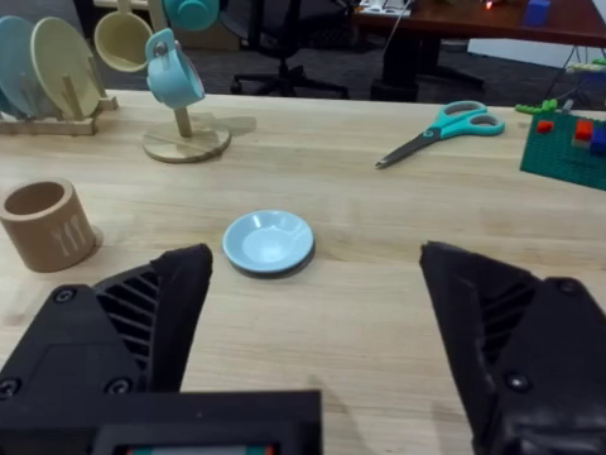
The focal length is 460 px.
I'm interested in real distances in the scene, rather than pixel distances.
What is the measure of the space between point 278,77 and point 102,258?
219.4cm

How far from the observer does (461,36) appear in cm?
123.2

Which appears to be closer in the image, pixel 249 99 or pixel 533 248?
pixel 533 248

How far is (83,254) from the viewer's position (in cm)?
40.3

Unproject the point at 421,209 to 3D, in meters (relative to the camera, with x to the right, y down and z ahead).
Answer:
(0.117, -0.018, 0.455)

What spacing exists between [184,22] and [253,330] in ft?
1.026

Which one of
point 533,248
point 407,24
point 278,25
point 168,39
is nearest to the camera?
point 533,248

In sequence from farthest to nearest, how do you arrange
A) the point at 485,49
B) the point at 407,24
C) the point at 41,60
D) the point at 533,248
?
the point at 485,49 → the point at 407,24 → the point at 41,60 → the point at 533,248

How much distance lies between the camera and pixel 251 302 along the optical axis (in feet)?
1.204

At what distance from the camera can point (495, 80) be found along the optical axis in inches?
105.42

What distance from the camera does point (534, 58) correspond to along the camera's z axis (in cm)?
288.1

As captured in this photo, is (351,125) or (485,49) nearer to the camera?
(351,125)

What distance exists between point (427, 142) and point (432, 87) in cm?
222.8

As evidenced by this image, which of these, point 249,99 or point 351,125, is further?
point 249,99

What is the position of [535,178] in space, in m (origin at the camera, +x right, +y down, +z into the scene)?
(0.251, -0.053, 0.492)

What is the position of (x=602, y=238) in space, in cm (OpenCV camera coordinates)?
(27.8, 1.0, 42.1)

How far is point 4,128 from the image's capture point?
56.5cm

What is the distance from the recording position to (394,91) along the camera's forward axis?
1430 millimetres

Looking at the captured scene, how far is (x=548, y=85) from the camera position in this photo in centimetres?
261.6

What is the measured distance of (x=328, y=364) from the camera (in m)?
0.324

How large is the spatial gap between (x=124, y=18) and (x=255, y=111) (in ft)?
0.667

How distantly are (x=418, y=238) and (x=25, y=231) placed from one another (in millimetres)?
327

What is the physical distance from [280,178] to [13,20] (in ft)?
1.187
